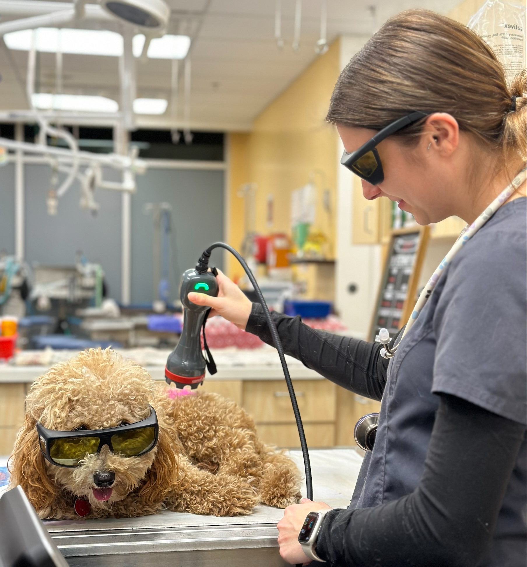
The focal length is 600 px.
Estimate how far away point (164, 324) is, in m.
4.527
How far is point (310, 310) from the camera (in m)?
3.877
